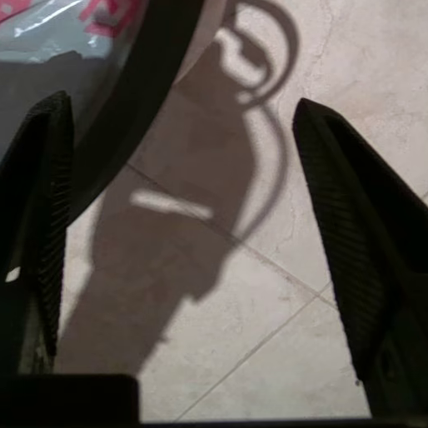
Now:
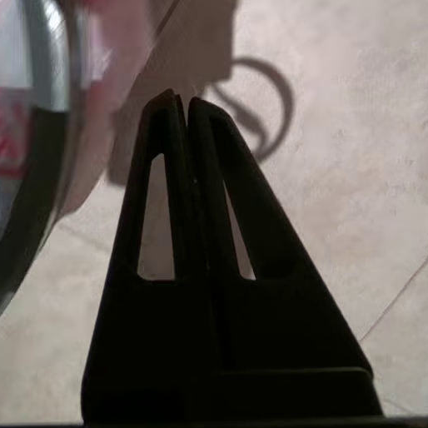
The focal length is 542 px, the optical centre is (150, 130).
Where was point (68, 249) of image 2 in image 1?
hidden
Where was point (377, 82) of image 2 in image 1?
out of view
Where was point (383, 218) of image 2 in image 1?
[392, 145]
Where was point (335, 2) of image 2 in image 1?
out of view
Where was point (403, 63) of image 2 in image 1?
out of view
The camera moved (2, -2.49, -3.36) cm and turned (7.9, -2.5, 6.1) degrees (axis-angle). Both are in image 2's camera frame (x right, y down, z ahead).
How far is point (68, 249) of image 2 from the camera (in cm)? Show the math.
Same point in image 1: hidden, so can't triangulate
Depth by eye ≈ 47.4 cm
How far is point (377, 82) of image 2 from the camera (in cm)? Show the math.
Same point in image 1: out of view, so can't triangulate
Depth by eye ≈ 42.3 cm
